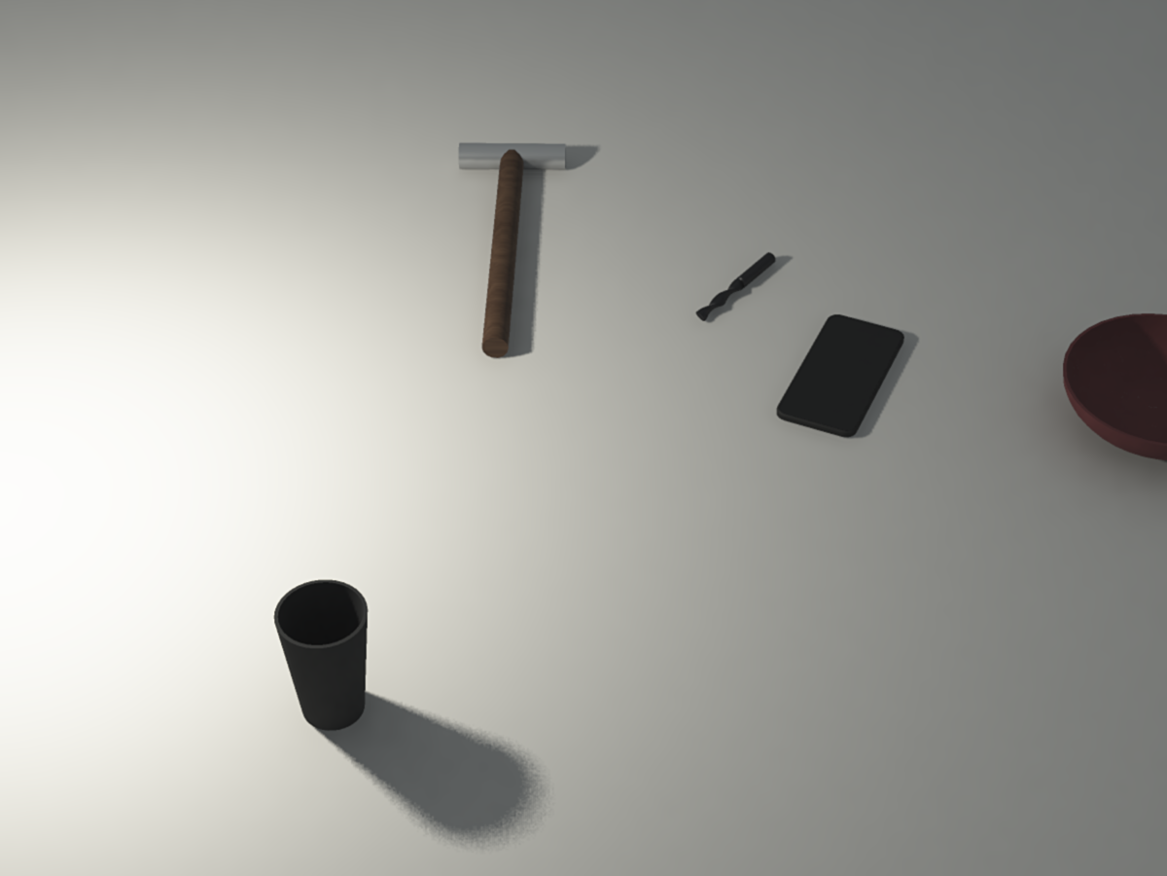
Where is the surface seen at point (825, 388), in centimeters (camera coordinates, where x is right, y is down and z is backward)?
(22.1, -4.5, -196.3)

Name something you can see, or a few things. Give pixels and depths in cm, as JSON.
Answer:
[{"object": "cup", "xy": [327, 667], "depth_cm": 162.1}]

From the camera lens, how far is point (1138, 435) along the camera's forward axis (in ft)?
6.295

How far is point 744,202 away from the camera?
2188 millimetres

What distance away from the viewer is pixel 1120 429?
1.924m

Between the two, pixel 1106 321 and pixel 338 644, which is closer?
pixel 338 644

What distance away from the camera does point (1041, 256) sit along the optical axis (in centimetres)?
211.8

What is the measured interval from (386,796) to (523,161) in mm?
812

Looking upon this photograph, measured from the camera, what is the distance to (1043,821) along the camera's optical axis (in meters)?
1.612

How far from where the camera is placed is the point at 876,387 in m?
1.964

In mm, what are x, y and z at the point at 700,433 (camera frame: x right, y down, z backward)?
(105, -4, -1932)

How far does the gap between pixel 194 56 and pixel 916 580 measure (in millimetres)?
1080

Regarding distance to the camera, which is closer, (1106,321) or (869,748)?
(869,748)

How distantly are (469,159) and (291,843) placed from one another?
85.8 cm

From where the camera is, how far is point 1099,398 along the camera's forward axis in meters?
1.952

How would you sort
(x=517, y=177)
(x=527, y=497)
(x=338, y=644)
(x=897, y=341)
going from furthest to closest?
(x=517, y=177)
(x=897, y=341)
(x=527, y=497)
(x=338, y=644)

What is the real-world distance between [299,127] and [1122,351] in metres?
0.896

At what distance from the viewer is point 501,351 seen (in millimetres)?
2006
